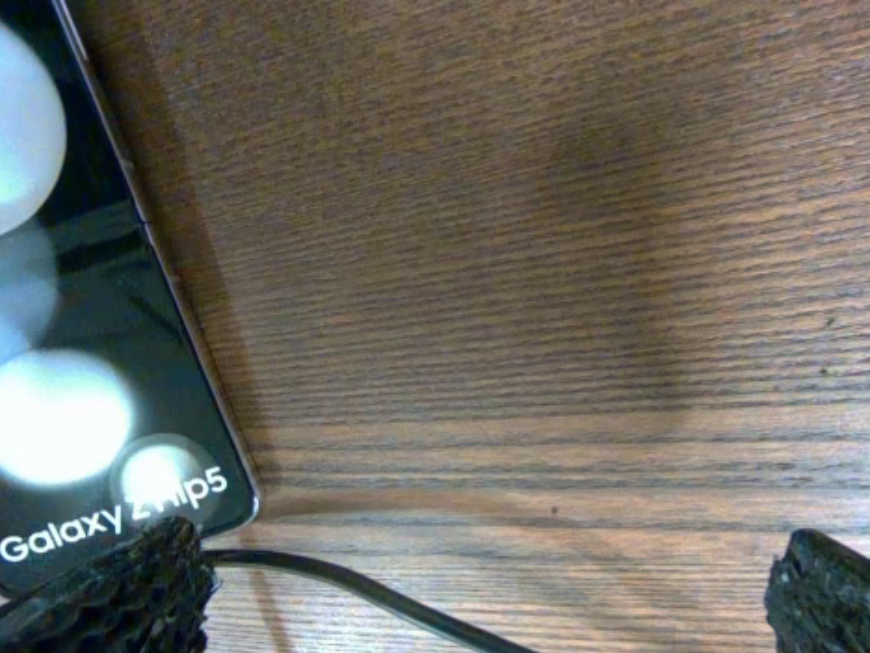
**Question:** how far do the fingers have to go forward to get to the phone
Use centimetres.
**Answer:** About 5.5 cm.

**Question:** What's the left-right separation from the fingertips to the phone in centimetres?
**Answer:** Left: 10.7 cm.

